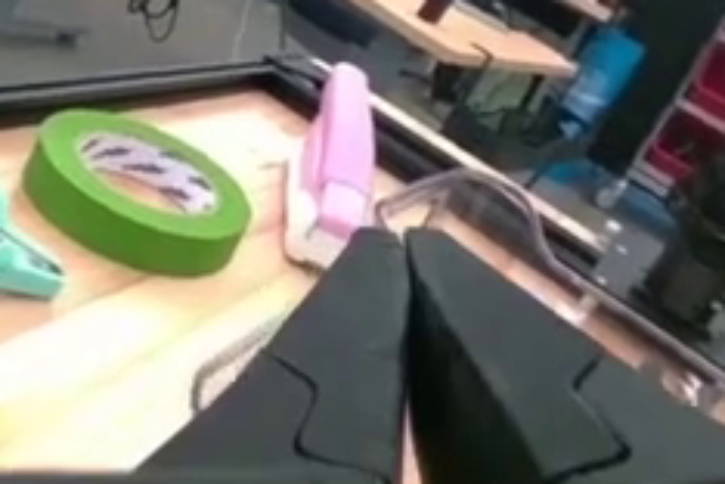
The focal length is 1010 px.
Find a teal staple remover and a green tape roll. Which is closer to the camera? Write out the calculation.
Teal staple remover: pixel (4, 262), depth ≈ 41.4 cm
Green tape roll: pixel (175, 237), depth ≈ 49.2 cm
Comparison: 41.4 < 49.2
Closer: teal staple remover
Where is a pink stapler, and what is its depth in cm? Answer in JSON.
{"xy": [333, 169], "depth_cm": 59.6}
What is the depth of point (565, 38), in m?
4.707
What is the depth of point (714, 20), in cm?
451.9
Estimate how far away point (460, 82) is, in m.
1.969
